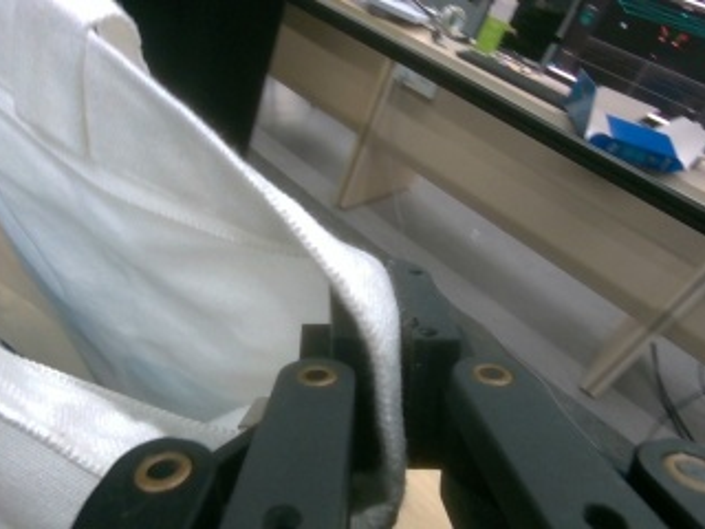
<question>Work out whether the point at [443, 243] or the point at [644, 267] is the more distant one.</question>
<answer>the point at [443, 243]</answer>
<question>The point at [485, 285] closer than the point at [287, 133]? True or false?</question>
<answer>true</answer>
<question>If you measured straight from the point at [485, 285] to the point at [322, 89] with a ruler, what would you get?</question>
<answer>1.11 meters</answer>
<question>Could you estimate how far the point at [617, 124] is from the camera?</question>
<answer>1.37 meters</answer>
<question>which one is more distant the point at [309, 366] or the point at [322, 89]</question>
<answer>the point at [322, 89]</answer>
